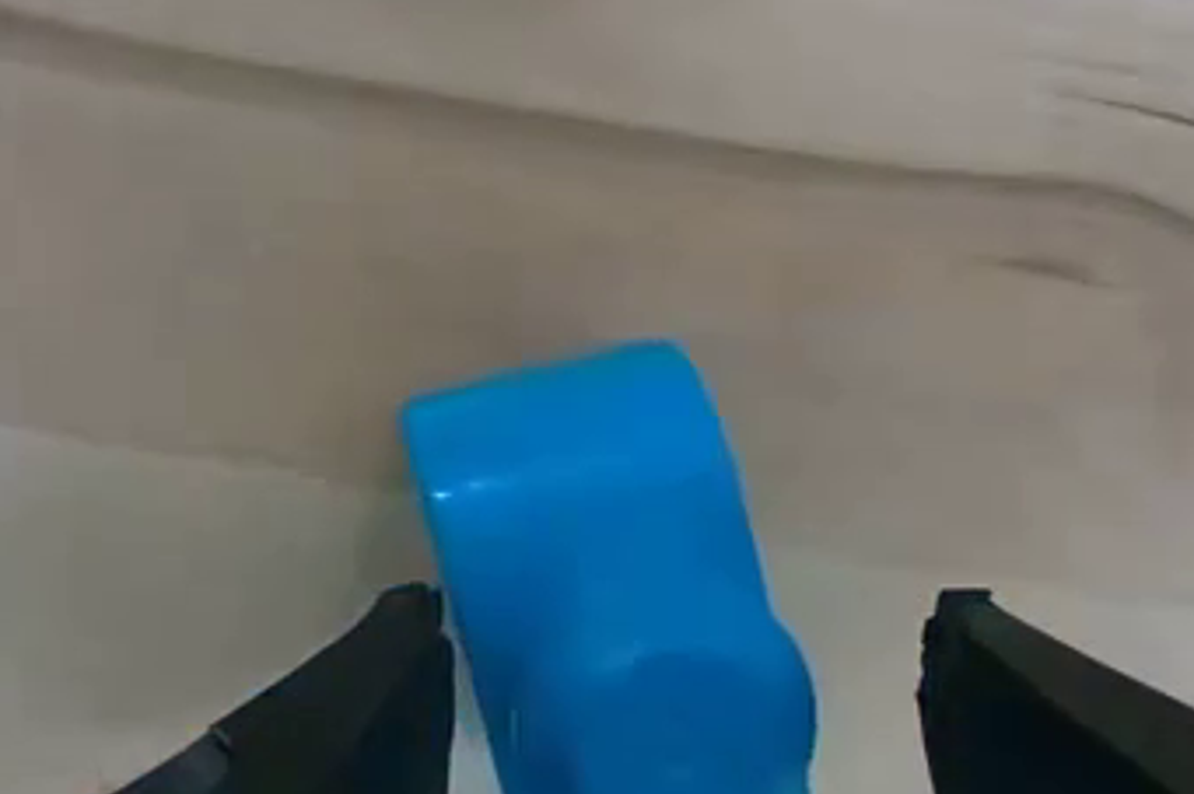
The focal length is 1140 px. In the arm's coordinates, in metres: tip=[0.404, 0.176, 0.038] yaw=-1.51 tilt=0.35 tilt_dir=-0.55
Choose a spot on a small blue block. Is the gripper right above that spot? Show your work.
Small blue block: at (614, 641)
Where the gripper would land: (692, 638)
Gap right in the picture ~ -0.007 m
Gap up in the picture ~ -0.001 m
Picture right, in the arm's axes = (cos(yaw), sin(yaw)) = (cos(-1.51), sin(-1.51)) = (0.061, -0.998)
Picture up, in the arm's axes = (-sin(yaw), cos(yaw)) = (0.998, 0.061)
Move = gap right * picture right + gap up * picture up = -0.007 * (0.061, -0.998) + (-0.001) * (0.998, 0.061) = (-0.001, 0.007) m
Goal = tip + move = (0.404, 0.176) + (-0.001, 0.007) = (0.403, 0.183) m
Length of the move = sqrt((-0.001)**2 + 0.007**2) = 0.007 m
Lined up (within 0.02 m)? 0.007 < 0.02, so yes
